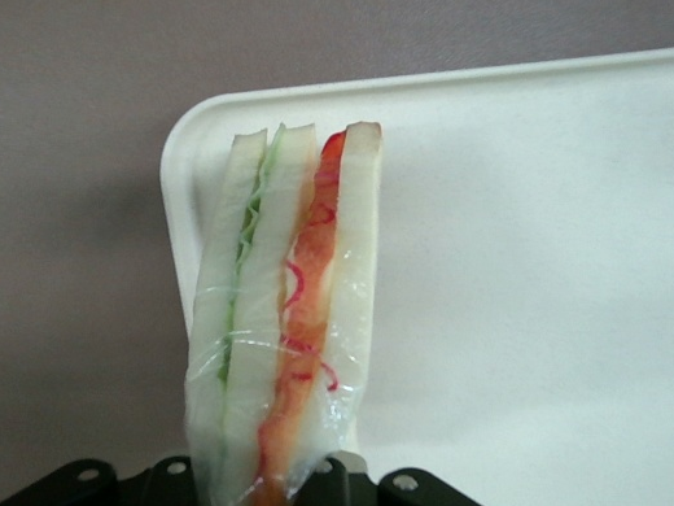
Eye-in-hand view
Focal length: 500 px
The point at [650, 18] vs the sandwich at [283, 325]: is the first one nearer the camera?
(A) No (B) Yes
A

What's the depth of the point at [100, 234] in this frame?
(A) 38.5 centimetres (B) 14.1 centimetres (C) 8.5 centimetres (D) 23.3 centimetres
D

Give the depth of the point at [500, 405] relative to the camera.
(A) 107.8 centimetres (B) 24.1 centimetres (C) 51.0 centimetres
B

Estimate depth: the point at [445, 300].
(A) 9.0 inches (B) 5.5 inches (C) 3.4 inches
A

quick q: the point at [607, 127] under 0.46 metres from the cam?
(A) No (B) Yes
B

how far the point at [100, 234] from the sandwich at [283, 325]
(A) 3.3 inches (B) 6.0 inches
B

